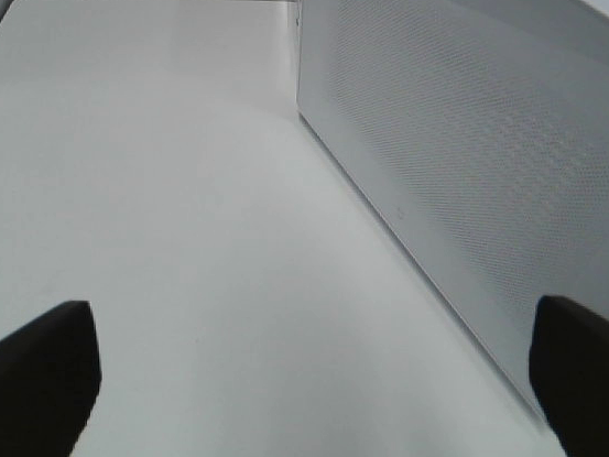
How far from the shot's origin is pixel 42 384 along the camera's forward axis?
0.100 metres

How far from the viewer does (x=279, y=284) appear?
16.45 inches

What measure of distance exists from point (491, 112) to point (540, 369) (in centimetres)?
20.7

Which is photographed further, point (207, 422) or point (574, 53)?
point (207, 422)

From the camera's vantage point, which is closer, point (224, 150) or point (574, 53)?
point (574, 53)

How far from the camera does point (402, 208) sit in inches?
16.71

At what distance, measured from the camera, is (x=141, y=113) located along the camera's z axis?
0.536 m

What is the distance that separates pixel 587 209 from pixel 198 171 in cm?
32.7

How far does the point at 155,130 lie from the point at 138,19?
0.201 metres

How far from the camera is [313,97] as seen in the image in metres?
0.496

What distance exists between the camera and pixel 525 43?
259 millimetres

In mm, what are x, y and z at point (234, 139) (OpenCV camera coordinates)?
(-67, -85, 516)

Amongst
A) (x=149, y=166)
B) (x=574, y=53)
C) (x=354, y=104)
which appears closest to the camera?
(x=574, y=53)

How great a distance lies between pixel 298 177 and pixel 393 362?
0.186 metres

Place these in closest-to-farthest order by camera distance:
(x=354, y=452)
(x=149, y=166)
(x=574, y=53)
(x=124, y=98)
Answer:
(x=574, y=53) < (x=354, y=452) < (x=149, y=166) < (x=124, y=98)

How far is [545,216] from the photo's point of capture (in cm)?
28.9

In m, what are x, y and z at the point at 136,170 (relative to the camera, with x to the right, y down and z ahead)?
(-0.150, -0.052, 0.488)

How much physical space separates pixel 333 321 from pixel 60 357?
0.999 feet

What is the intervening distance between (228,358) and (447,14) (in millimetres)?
260

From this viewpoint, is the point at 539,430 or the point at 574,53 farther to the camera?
the point at 539,430

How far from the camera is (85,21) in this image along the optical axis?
63.3 centimetres

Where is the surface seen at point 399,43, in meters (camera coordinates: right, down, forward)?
(0.062, -0.121, 0.349)

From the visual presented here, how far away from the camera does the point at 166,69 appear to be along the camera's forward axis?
580mm
